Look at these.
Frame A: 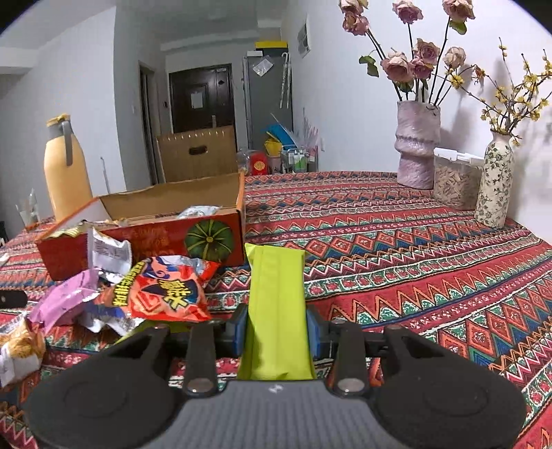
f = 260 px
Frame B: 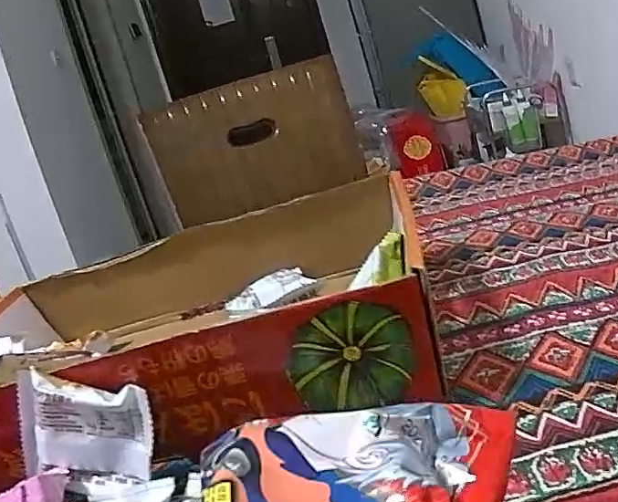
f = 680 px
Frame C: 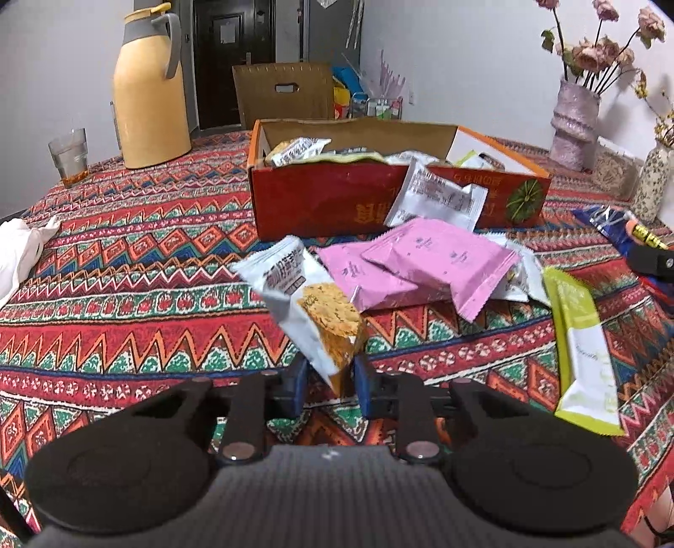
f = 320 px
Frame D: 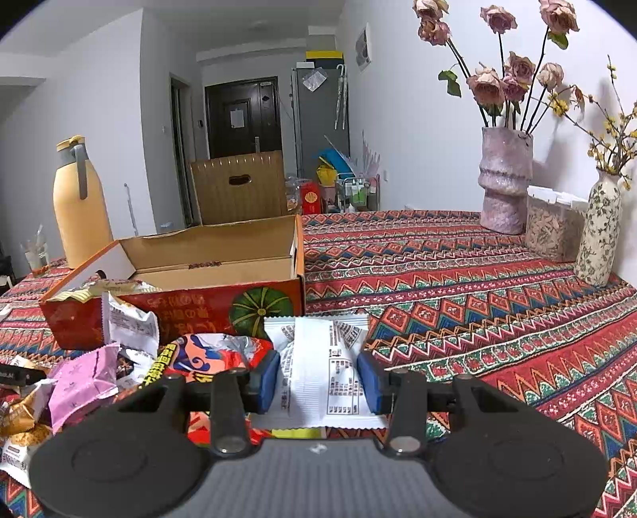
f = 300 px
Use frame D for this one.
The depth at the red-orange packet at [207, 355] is 21 centimetres.
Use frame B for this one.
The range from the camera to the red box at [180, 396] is 31 centimetres.
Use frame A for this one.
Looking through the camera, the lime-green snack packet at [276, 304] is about 14 centimetres away.
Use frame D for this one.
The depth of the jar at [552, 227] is 41 centimetres.
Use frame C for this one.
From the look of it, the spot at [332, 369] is 14 centimetres from the camera.
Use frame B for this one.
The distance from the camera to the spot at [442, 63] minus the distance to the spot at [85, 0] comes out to -121 centimetres.
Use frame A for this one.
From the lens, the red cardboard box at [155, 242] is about 28 centimetres away.
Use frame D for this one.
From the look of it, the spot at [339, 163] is 255 centimetres from the camera.
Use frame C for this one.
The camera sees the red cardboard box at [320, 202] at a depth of 26 centimetres.
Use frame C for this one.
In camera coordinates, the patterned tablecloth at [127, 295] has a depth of 22 centimetres.
